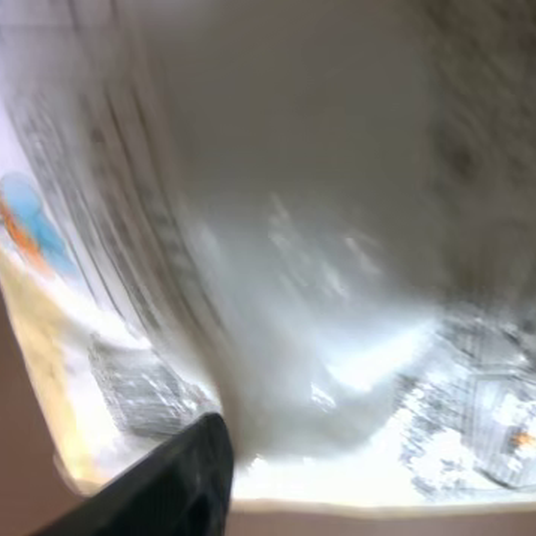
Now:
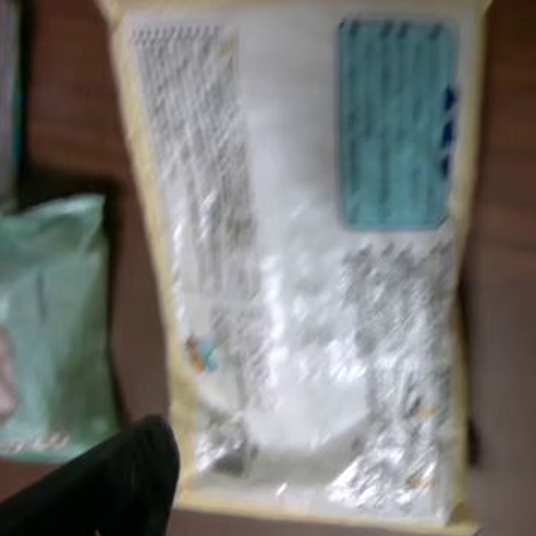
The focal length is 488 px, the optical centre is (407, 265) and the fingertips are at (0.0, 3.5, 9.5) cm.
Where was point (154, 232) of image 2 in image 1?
out of view
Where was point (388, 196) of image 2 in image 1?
out of view
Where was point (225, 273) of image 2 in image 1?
out of view
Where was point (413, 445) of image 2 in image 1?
[535, 376]
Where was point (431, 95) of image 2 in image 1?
out of view
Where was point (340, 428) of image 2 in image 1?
[375, 356]
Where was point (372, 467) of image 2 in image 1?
[440, 418]
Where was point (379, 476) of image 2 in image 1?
[454, 433]
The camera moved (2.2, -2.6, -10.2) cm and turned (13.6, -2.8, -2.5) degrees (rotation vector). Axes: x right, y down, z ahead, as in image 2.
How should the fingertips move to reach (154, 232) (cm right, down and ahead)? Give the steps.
Match in image 1: out of view, so can't triangulate
Depth by eye ≈ 16.9 cm
Right of the camera = (x - centre x) · depth / focal length = (154 - 407) · 16.9 / 488 = -8.8 cm
Down from the camera = (y - centre y) · depth / focal length = (232 - 265) · 16.9 / 488 = -1.1 cm
From the fingertips = (right, down, depth) - fingertips = (-8.8, -1.1, 16.9) - (0.0, 3.5, 9.5) = (-8.8, -4.6, 7.4) cm
Would closing now pinch that exact spot? no
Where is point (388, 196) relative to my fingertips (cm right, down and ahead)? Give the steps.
Match in image 1: out of view, so can't triangulate
Depth by eye ≈ 14.7 cm
Right of the camera = (x - centre x) · depth / focal length = (388 - 407) · 14.7 / 488 = -0.6 cm
Down from the camera = (y - centre y) · depth / focal length = (196 - 265) · 14.7 / 488 = -2.1 cm
From the fingertips = (right, down, depth) - fingertips = (-0.6, -2.1, 14.7) - (0.0, 3.5, 9.5) = (-0.6, -5.6, 5.2) cm
Would closing now pinch that exact spot? no
